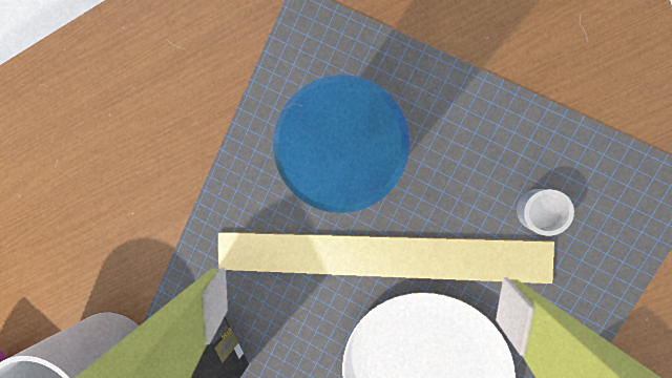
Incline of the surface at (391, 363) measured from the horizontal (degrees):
0
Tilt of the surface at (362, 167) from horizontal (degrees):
0
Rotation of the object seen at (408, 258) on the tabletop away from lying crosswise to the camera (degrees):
0
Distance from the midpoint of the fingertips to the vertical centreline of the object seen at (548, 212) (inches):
5
